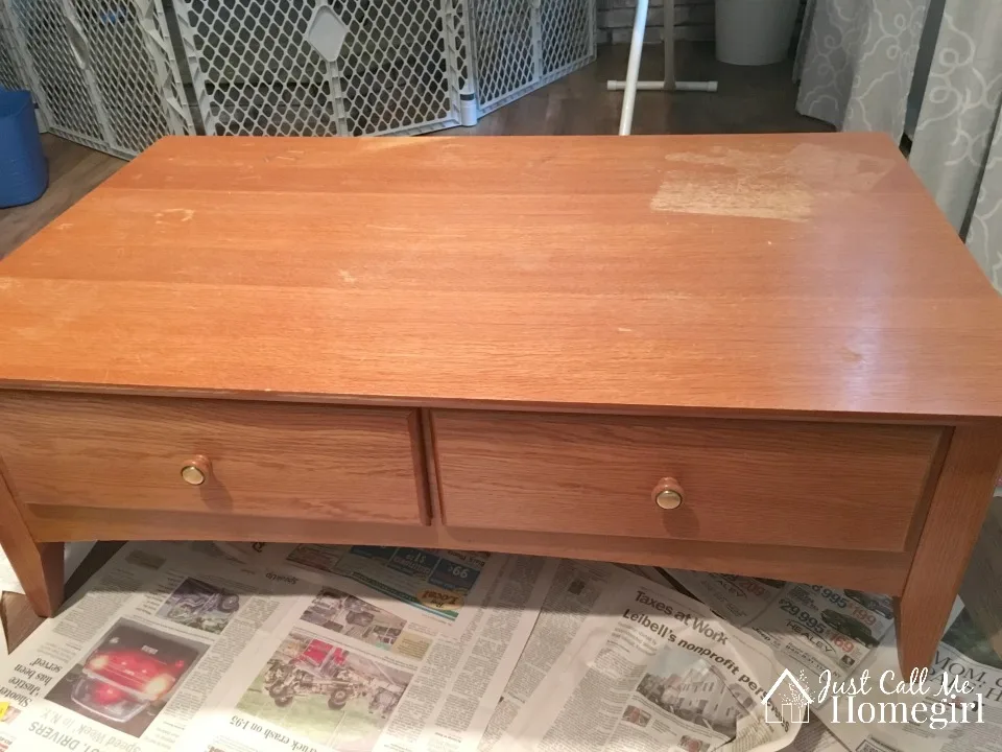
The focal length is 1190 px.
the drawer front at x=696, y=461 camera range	1.22m
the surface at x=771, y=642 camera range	1.43m
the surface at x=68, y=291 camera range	1.36m
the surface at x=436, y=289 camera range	1.33m
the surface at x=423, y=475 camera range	1.29m
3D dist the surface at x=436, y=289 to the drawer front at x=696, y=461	0.35m
